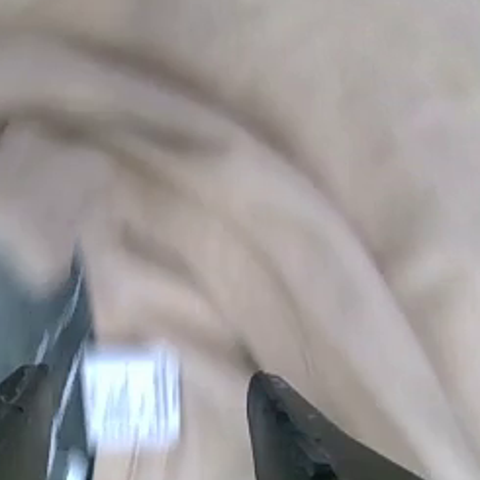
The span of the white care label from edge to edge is 3.2 centimetres.
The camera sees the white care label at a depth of 25.8 centimetres.
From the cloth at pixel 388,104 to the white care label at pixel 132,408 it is 12.7 centimetres.
